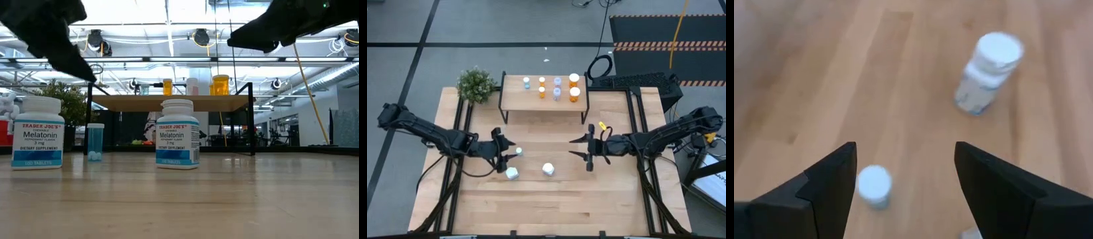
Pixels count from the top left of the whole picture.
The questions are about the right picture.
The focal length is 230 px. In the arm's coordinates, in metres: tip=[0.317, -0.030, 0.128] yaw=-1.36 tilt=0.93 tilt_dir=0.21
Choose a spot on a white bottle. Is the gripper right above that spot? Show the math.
White bottle: at (987, 72)
Spot straight below the gripper: (895, 208)
Error right in the picture: about 0.085 m
Error up in the picture: about 0.102 m
Picture right, in the arm's axes = (cos(yaw), sin(yaw)) = (cos(-1.36), sin(-1.36)) = (0.209, -0.978)
Picture up, in the arm's axes = (-sin(yaw), cos(yaw)) = (0.978, 0.209)
Move = error right * picture right + error up * picture up = 0.085 * (0.209, -0.978) + 0.102 * (0.978, 0.209) = (0.118, -0.062) m
Goal = tip + move = (0.317, -0.030) + (0.118, -0.062) = (0.435, -0.092) m
Distance to move = sqrt(0.118^2 + (-0.062)^2) = 0.133 m
Lined up (within 0.02 m)? 0.133 >= 0.02, so no
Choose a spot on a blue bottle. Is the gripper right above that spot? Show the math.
Blue bottle: at (874, 185)
Spot straight below the gripper: (895, 208)
Error right in the picture: about -0.017 m
Error up in the picture: about 0.005 m
Picture right, in the arm's axes = (cos(yaw), sin(yaw)) = (cos(-1.36), sin(-1.36)) = (0.209, -0.978)
Picture up, in the arm's axes = (-sin(yaw), cos(yaw)) = (0.978, 0.209)
Move = error right * picture right + error up * picture up = -0.017 * (0.209, -0.978) + 0.005 * (0.978, 0.209) = (0.001, 0.018) m
Goal = tip + move = (0.317, -0.030) + (0.001, 0.018) = (0.318, -0.012) m
Distance to move = sqrt(0.001^2 + 0.018^2) = 0.018 m
Lined up (within 0.02 m)? 0.018 < 0.02, so yes
